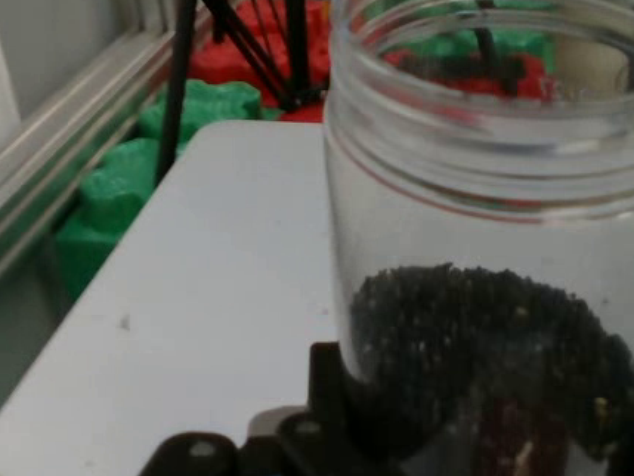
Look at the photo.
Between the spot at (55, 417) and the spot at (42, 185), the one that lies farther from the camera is the spot at (42, 185).
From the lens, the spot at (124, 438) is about 471 mm away.
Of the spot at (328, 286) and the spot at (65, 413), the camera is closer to the spot at (65, 413).
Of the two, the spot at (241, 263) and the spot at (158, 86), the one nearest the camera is the spot at (241, 263).
